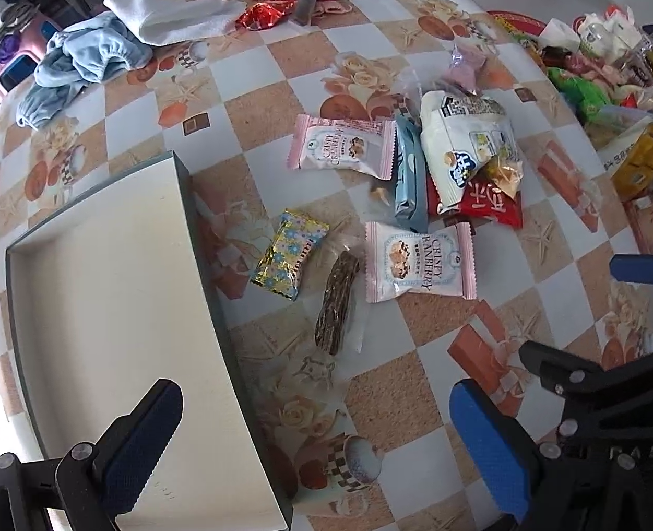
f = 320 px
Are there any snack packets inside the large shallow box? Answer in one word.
No
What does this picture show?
Black gripper parts with blue pads reach over a table with a patterned cloth, where small wrapped snacks lie beside a shallow, dark-rimmed white box.
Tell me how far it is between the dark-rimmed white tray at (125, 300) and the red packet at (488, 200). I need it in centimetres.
30.0
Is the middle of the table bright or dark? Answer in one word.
Bright
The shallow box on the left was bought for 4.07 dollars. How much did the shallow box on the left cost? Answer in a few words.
4.07 dollars
